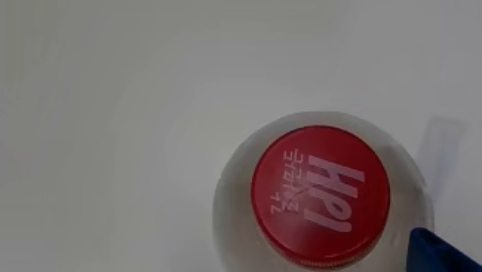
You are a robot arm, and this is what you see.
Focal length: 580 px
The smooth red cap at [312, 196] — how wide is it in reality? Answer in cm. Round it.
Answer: 3 cm
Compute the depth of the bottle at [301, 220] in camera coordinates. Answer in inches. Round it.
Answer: 5 in
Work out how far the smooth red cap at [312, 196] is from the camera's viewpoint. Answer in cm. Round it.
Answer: 12 cm
